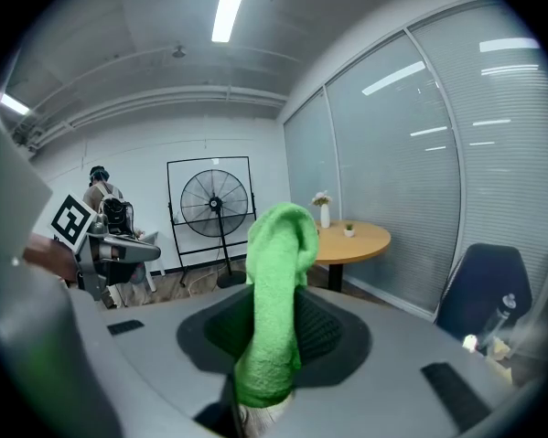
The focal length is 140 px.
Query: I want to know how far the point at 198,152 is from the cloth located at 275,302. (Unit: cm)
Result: Roughly 258.6 cm.
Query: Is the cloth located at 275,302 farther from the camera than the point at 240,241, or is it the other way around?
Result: I think the point at 240,241.
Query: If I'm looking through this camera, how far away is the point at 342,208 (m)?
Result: Somewhere near 1.412 m.
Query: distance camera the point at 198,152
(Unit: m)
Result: Maybe 2.012 m.
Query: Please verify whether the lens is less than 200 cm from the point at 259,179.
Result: No.
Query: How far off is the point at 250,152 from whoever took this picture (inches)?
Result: Approximately 91.5 in.
